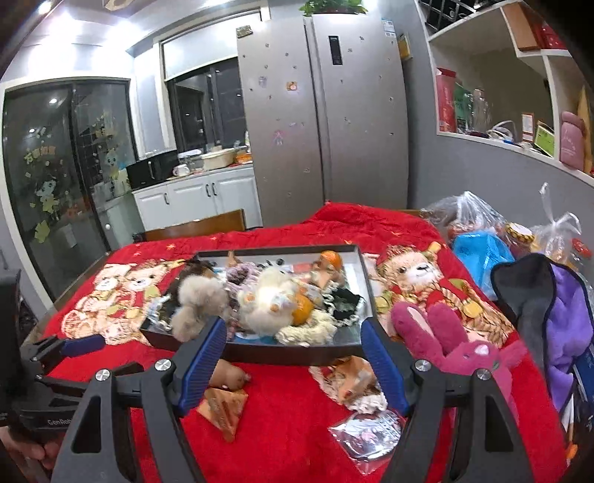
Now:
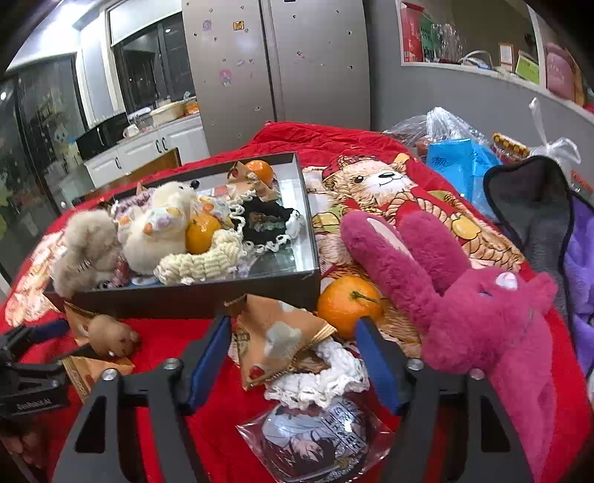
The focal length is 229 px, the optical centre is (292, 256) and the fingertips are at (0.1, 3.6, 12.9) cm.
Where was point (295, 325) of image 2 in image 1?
[369, 370]
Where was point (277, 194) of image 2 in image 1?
[344, 278]
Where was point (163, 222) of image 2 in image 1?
[286, 305]
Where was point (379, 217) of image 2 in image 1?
[415, 304]
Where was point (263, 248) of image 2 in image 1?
[341, 323]
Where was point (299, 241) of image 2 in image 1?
[363, 318]
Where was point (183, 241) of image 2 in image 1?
[293, 316]
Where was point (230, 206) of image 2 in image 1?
[324, 294]
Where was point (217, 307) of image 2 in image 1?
[314, 360]
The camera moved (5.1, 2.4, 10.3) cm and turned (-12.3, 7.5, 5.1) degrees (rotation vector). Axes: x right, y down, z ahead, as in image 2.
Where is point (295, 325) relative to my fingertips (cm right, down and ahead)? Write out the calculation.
Same point in image 1: (369, 370)
Lens distortion: too large to triangulate
Estimated depth ≈ 10.5 cm
Right of the camera = (x - centre x) · depth / focal length = (295 - 292) · 10.5 / 229 = 0.1 cm
Down from the camera = (y - centre y) · depth / focal length = (325 - 256) · 10.5 / 229 = 3.2 cm
From the fingertips = (right, down, depth) - fingertips = (0.1, 3.2, 10.5) - (0.1, 3.6, 12.9) = (0.0, -0.4, -2.4) cm
Would the fingertips close on that exact spot? maybe
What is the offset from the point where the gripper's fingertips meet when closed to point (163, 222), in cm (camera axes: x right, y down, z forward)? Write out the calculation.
Same point in image 1: (286, 305)
Lens distortion: too large to triangulate
Estimated depth ≈ 13.6 cm
Right of the camera ≈ -8.8 cm
Down from the camera ≈ -2.3 cm
From the fingertips = (right, down, depth) - fingertips = (-8.8, -2.3, 13.6) - (0.1, 3.6, 12.9) = (-8.9, -5.9, 0.7) cm
Would the fingertips close on that exact spot? no
